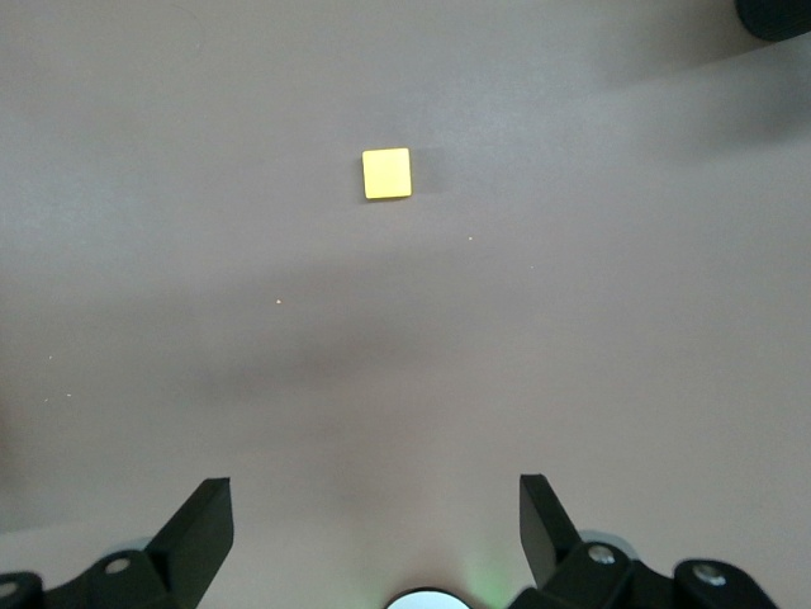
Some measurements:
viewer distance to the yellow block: 522 millimeters
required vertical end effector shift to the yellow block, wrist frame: Up by 164 millimeters
